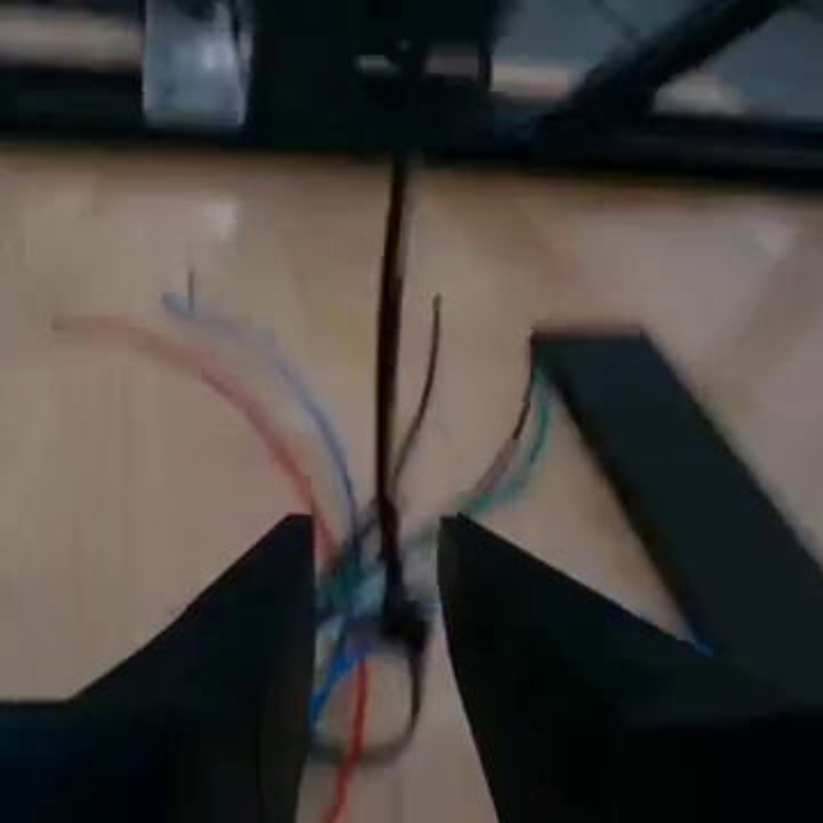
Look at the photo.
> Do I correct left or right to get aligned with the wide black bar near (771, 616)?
The wide black bar near (771, 616)? right.
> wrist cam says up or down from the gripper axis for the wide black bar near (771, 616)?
Down from the camera's view.
